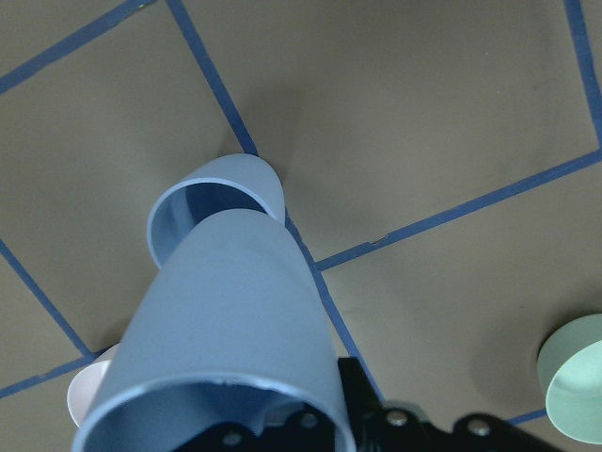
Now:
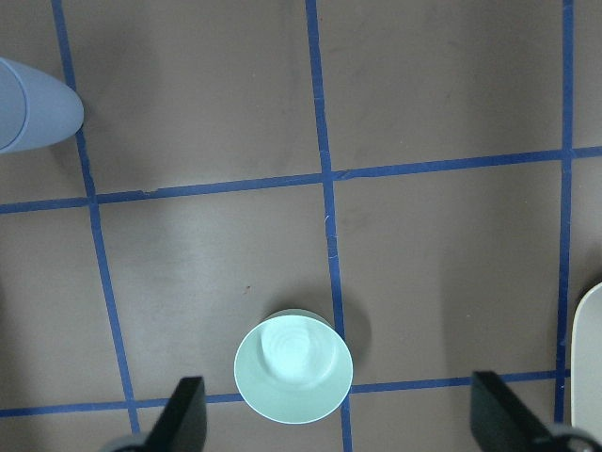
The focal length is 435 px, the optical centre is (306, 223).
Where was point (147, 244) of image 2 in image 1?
[388, 297]
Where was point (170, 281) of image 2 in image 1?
[425, 326]
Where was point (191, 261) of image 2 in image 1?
[445, 299]
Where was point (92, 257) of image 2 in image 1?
[329, 327]
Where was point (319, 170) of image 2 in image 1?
[596, 147]
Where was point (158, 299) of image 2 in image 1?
[415, 348]
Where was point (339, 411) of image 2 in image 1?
out of view
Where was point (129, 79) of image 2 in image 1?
[320, 118]
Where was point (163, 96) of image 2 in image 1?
[368, 124]
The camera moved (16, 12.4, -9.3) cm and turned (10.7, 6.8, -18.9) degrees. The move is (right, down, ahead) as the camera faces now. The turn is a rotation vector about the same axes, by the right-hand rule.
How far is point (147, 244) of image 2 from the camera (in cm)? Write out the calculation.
Same point in image 1: (388, 297)
Lens distortion: small
Without the rotation = (388, 297) rotated by (-10.7, -6.8, 18.9) degrees = (296, 397)
Shift in y = 397 − 244 = 153 px
Pixels from centre = 397 − 223 = 174 px
Depth = (focal length × move down − pixels from centre × move ahead) / shift = (435 × 12.4 − 174 × (-9.3)) / 153 = (5394 − (-1618.2)) / 153 = 7012.2 / 153 = 45.8 cm
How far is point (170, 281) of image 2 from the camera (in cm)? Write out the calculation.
Same point in image 1: (425, 326)
Lens distortion: small
Without the rotation = (425, 326) rotated by (-10.7, -6.8, 18.9) degrees = (323, 439)
Shift in y = 439 − 281 = 158 px
Pixels from centre = 439 − 223 = 216 px
Depth = (focal length × move down − pixels from centre × move ahead) / shift = (435 × 12.4 − 216 × (-9.3)) / 158 = (5394 − (-2008.8)) / 158 = 7402.8 / 158 = 46.9 cm
